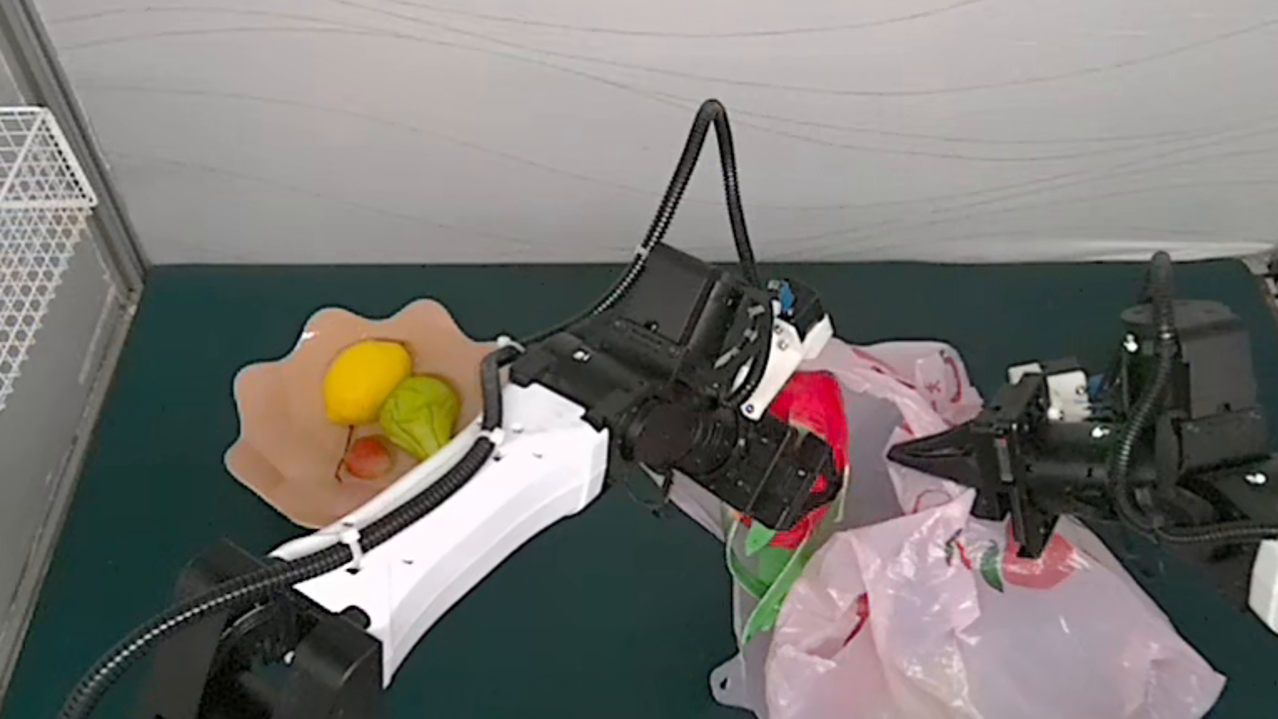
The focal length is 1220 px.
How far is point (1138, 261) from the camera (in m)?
1.31
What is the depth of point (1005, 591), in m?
0.78
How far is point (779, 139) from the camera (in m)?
1.17
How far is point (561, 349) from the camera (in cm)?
66.5
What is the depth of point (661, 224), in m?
0.71
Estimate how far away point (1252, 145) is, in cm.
117.7
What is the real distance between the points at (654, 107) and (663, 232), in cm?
44.5
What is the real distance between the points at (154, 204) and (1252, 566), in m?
1.03
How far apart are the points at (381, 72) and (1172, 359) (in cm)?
73.3
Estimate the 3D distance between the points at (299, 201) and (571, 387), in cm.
69.2
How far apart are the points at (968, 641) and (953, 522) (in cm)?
7.8
